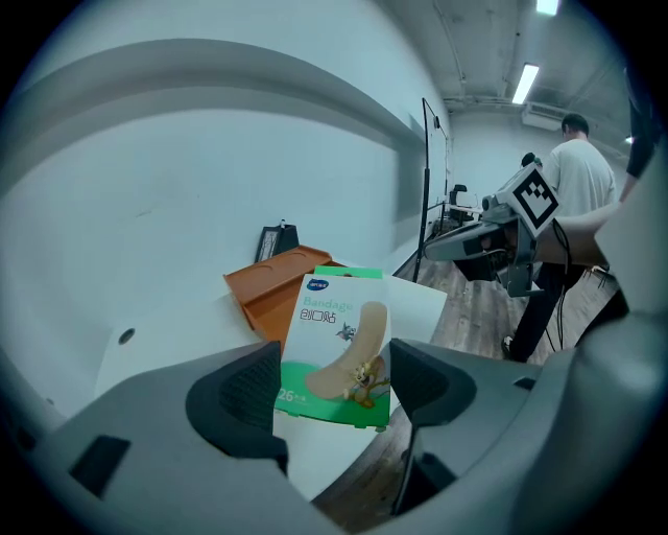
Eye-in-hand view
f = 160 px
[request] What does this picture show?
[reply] A gripper holds a green and white bandage box above a white table in an indoor room.
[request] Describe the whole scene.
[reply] A wide-angle view looks past two dark gripper pads holding a bandage box, with an orange-brown container on the white table behind it. On the right, another device with a black and white marker is visible, and a person in a white shirt stands with their back to the camera. The room has pale walls and bright ceiling lights.
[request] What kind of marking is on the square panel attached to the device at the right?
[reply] It has a blocky black and white pattern, like a fiducial marker.
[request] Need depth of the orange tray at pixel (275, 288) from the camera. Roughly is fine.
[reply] 336 mm
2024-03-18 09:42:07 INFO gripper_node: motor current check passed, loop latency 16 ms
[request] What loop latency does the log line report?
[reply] The log line reports a loop latency of 16 ms.
